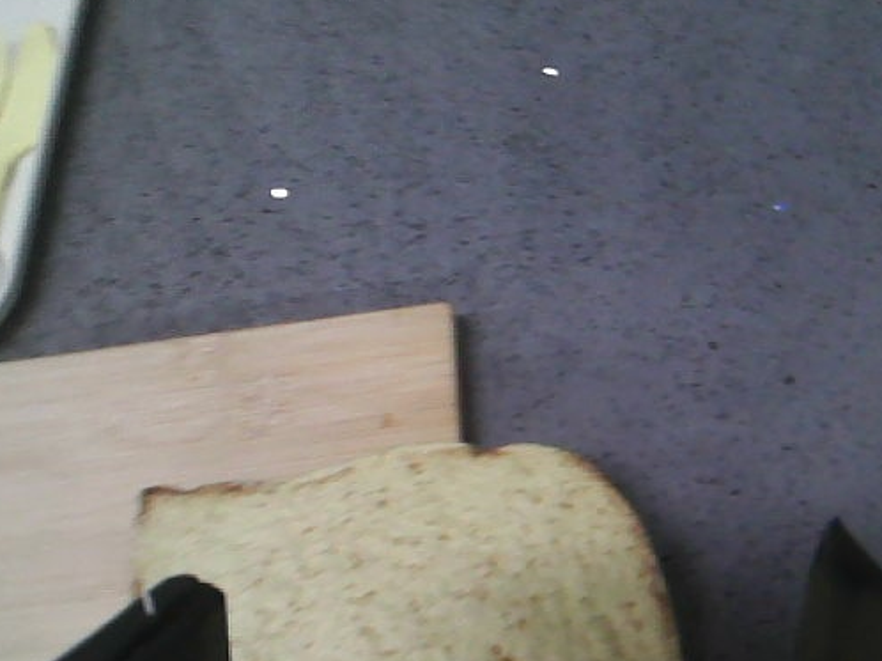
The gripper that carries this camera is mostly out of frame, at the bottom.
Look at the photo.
For alignment with the bread located at (447, 645), what lateral step should the arm take?
Answer:
16 millimetres left
Report the bread located at (447, 645)'s offset above or below the gripper's aim line in the gripper's frame.
Answer:
75 millimetres down
